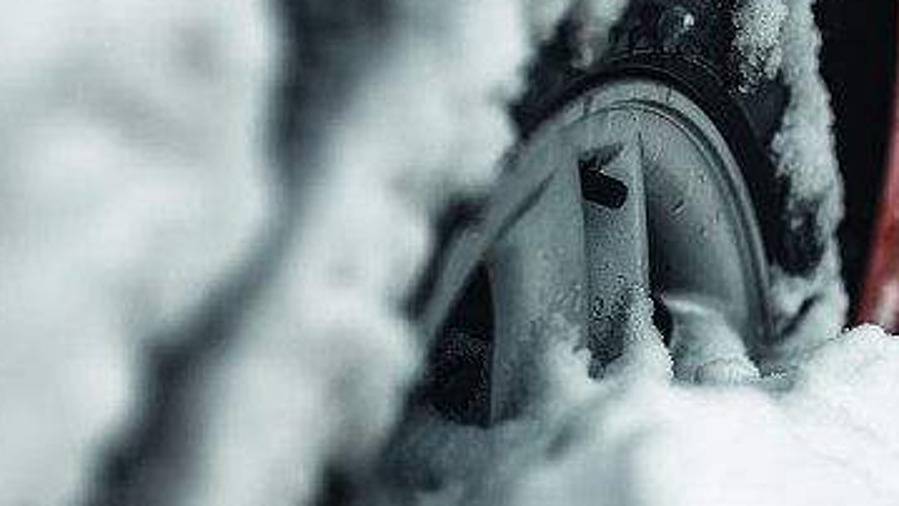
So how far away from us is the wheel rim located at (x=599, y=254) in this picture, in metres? 1.47
